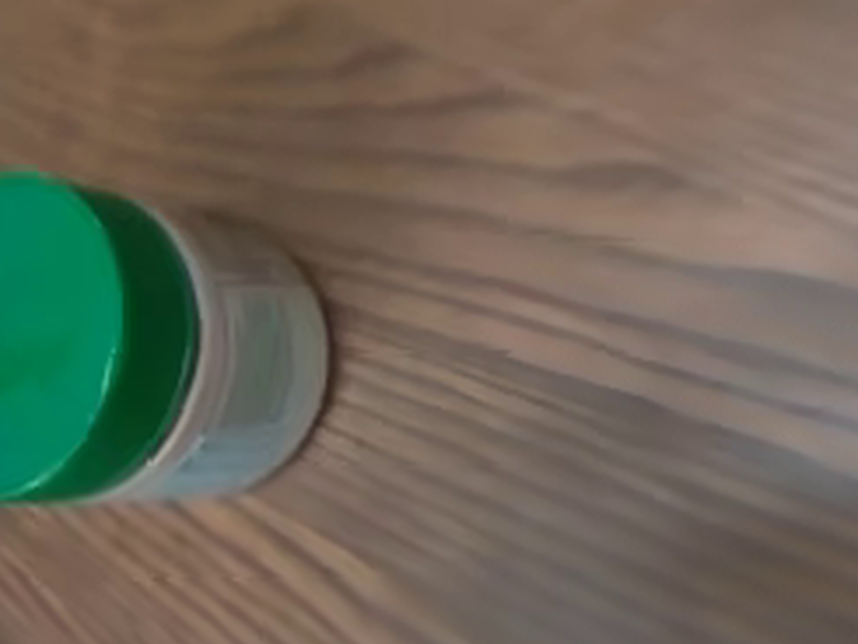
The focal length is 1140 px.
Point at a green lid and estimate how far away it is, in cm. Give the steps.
Location: (40, 309)
Opposite edges: (8, 499), (60, 182)
Size in pixels = √((60 - 8)² + (499 - 182)²) = 321 px
Real size ≈ 6.0 cm
Depth = focal length · real size / size in pixels = 1140 · 6.0 / 321 = 21.3 cm
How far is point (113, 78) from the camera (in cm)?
33.2
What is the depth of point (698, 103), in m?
0.265
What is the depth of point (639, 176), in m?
0.267
